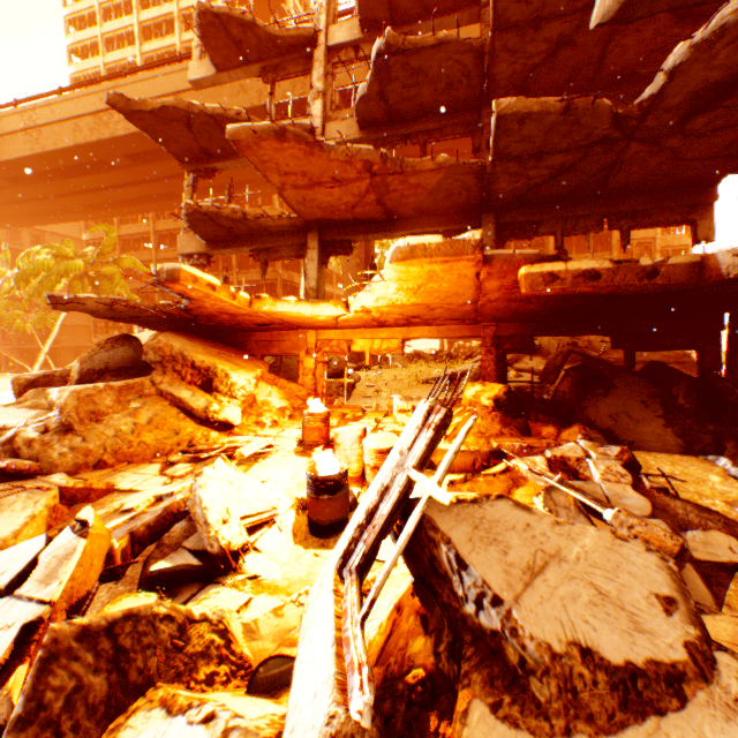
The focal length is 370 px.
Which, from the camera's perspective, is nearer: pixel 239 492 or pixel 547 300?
pixel 239 492

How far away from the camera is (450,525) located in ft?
7.87

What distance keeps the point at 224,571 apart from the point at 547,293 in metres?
5.48

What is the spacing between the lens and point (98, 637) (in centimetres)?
221

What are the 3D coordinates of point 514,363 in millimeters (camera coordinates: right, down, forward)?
(6035, -215, 15266)

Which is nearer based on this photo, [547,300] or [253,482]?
[253,482]

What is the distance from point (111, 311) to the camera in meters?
9.09

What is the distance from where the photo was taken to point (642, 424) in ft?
22.1

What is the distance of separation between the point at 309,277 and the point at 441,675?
10.2 meters

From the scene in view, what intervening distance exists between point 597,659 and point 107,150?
1312 inches

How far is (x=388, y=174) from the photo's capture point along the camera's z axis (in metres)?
8.32

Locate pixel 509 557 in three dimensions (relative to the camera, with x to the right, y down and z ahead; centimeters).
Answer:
(86, 116, 226)

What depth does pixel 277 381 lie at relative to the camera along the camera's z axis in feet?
33.9

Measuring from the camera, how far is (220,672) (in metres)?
2.50

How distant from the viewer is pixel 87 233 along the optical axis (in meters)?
43.0

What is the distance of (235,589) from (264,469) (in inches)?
113

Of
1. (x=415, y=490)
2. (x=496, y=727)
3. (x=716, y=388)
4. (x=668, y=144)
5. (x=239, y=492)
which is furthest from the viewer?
(x=668, y=144)

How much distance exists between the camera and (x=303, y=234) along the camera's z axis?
11227mm

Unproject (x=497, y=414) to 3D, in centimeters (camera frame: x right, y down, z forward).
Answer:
(255, 90, 731)

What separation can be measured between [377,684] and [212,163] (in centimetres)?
1442

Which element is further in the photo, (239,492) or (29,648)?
(239,492)

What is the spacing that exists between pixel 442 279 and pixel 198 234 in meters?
8.79

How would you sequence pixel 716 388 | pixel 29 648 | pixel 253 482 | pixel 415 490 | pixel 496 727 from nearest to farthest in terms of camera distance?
pixel 496 727 < pixel 29 648 < pixel 253 482 < pixel 415 490 < pixel 716 388
